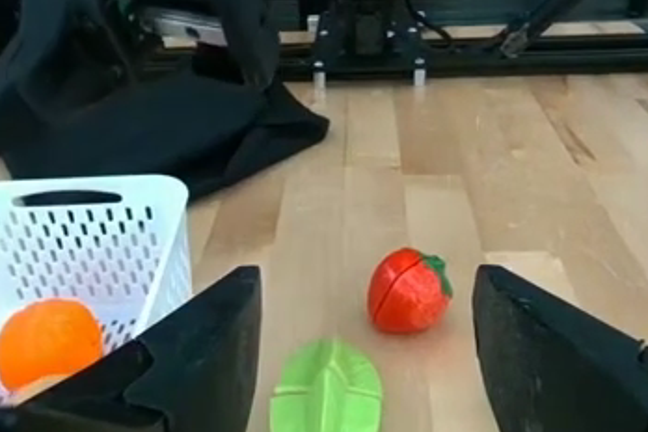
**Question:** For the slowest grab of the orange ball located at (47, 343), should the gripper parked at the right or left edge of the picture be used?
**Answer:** right

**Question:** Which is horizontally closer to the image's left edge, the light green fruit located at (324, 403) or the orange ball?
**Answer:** the orange ball

